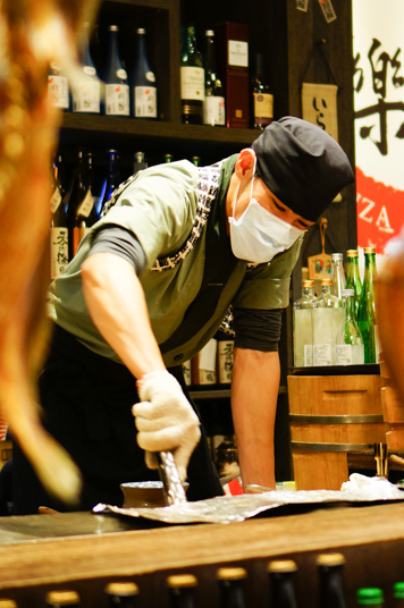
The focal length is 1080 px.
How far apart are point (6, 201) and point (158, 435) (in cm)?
149

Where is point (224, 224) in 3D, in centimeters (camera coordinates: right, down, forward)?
(5, -19, 252)

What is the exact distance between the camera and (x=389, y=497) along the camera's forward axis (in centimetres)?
170

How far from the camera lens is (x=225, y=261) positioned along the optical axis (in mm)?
2564

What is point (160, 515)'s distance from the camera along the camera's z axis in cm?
148

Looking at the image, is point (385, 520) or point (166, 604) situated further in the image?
point (385, 520)

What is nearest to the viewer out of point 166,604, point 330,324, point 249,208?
point 166,604

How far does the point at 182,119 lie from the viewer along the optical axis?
388cm

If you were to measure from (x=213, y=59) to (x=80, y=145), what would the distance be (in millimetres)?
649

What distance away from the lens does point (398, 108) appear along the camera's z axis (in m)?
5.25

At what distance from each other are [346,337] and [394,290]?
3.27 m

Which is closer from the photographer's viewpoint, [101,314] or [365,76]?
[101,314]

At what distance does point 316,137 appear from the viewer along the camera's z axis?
235 centimetres

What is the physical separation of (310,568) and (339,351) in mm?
2340

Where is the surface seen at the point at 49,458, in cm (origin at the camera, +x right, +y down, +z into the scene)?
(-4, 5, 32)

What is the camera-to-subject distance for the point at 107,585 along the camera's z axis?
115 cm

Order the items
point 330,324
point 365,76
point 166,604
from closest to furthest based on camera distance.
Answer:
point 166,604 < point 330,324 < point 365,76

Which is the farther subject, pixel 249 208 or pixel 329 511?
pixel 249 208

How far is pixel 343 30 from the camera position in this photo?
453 cm

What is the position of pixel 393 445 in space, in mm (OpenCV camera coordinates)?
(570, 420, 3232)

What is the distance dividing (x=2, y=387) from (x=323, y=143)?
6.76 feet

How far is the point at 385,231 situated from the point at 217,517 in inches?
151

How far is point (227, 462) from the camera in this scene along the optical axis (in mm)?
4029
